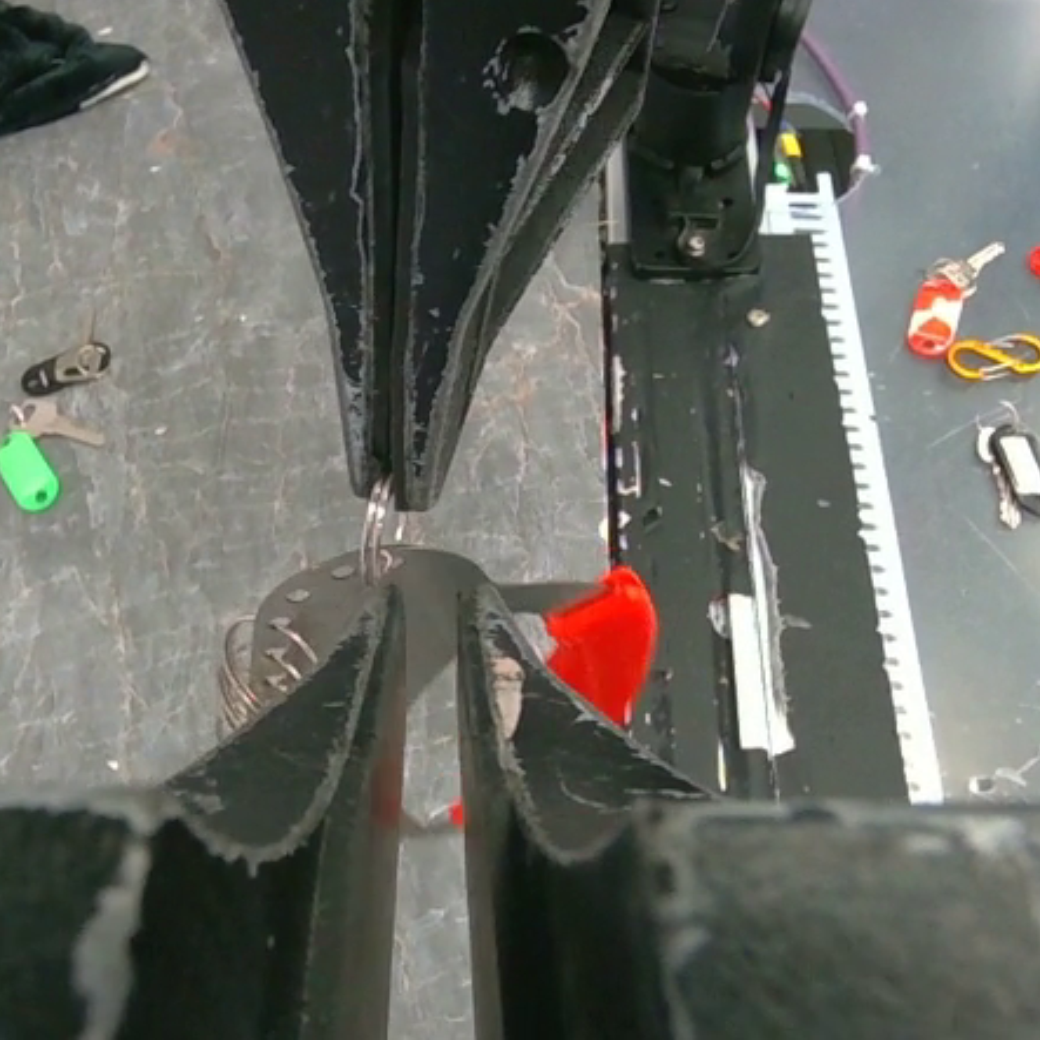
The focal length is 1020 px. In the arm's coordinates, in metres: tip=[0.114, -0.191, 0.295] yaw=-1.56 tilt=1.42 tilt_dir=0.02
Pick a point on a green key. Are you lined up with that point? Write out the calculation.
Green key: at (26, 475)
Spot straight below the gripper: (488, 899)
Offset right in the picture ≈ -0.222 m
Offset up in the picture ≈ 0.197 m
Picture right, in the arm's axes = (cos(yaw), sin(yaw)) = (cos(-1.56), sin(-1.56)) = (0.011, -1.000)
Picture up, in the arm's axes = (-sin(yaw), cos(yaw)) = (1.000, 0.011)
Move = offset right * picture right + offset up * picture up = -0.222 * (0.011, -1.000) + 0.197 * (1.000, 0.011) = (0.195, 0.224) m
Target = tip + move = (0.114, -0.191) + (0.195, 0.224) = (0.309, 0.033) m
Length of the move = sqrt(0.195^2 + 0.224^2) = 0.297 m
Lined up (within 0.02 m)? 0.297 >= 0.02, so no
